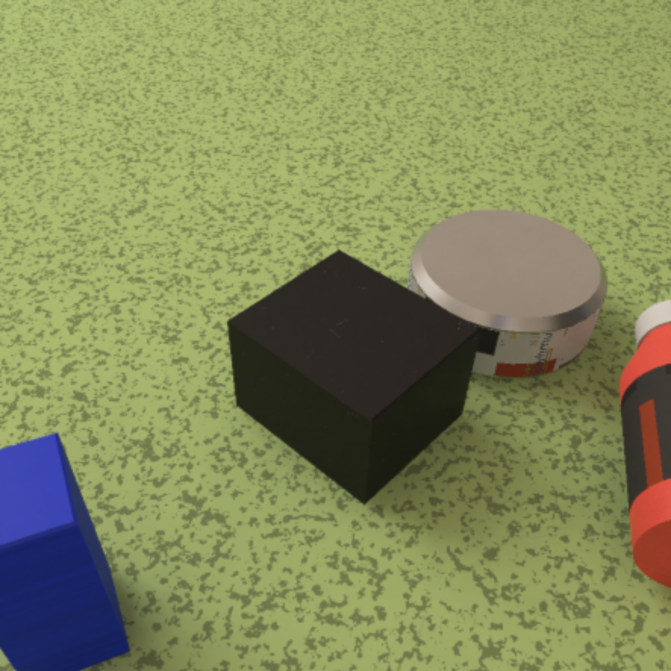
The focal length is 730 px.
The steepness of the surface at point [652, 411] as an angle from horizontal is 54 deg.
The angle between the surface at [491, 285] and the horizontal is 0 deg.
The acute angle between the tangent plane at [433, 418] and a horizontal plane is 90 deg.
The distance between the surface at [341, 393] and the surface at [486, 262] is 0.11m.
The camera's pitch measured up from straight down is 47 deg.
